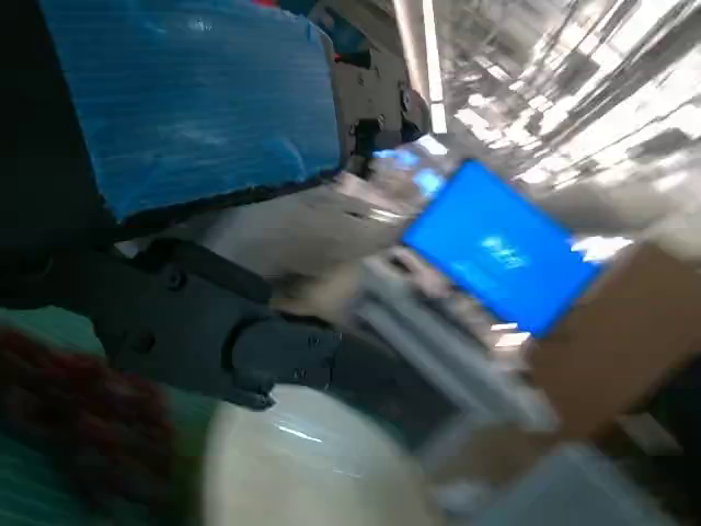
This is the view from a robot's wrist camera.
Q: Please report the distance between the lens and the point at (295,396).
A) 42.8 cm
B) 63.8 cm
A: A)
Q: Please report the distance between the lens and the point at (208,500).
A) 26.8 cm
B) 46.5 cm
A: A)
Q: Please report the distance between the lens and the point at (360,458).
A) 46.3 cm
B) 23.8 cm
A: A)
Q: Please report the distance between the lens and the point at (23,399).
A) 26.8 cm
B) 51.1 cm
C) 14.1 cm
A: A)
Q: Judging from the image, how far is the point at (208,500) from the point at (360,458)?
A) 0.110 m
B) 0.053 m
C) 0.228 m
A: C)
